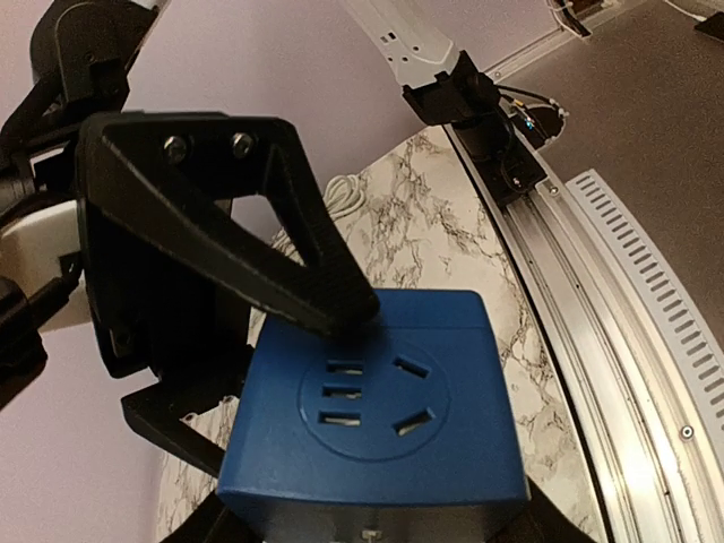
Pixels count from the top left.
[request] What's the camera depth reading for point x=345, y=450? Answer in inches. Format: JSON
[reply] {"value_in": 2.5}
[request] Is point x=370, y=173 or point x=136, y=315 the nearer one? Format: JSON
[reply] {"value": "point x=136, y=315"}
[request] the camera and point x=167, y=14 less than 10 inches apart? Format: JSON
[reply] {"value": false}
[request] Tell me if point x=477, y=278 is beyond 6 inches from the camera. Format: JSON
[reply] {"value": true}
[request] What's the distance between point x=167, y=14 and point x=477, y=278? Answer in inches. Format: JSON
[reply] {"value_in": 24.0}
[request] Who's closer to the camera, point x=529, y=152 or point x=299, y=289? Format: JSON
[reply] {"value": "point x=299, y=289"}
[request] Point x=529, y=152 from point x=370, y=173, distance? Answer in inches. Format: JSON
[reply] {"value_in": 11.6}
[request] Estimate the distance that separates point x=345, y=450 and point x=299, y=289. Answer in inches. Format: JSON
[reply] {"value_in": 1.3}
